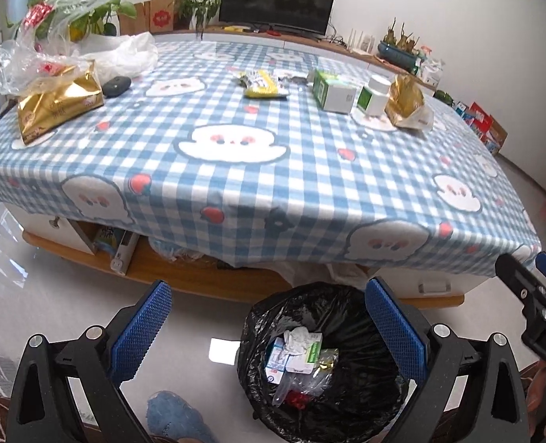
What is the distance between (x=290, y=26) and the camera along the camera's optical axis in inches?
48.49

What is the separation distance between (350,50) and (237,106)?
1455mm

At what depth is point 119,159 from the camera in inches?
8.72

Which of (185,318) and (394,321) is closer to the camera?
(394,321)

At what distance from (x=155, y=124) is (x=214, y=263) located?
305mm

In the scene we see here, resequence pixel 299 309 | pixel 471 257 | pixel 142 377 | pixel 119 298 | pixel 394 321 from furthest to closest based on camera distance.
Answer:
pixel 119 298 > pixel 142 377 > pixel 299 309 > pixel 471 257 > pixel 394 321

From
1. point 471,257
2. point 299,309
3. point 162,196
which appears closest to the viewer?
point 162,196

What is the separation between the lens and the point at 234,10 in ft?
3.721

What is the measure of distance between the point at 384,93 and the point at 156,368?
30.24 inches

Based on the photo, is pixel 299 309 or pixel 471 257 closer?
pixel 471 257

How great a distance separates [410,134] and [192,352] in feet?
2.234

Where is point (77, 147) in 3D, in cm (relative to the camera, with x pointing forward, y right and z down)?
(22.3, -24.9, -9.3)

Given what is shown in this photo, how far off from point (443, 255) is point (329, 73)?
1.101 ft

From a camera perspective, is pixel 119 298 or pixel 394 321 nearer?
pixel 394 321

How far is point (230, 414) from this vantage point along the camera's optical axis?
17.43 inches

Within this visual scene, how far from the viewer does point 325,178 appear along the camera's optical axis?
0.250m

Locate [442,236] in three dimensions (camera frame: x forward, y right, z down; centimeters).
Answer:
(24.2, 20.6, 1.9)

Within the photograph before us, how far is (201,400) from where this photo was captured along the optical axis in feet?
1.478

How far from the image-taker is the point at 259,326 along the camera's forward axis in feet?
1.054

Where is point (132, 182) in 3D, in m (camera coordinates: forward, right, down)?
(0.208, -0.138, -0.038)

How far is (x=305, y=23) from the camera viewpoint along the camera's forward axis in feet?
3.946

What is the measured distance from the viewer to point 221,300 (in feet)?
2.013

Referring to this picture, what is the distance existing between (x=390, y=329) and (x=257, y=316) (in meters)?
0.272
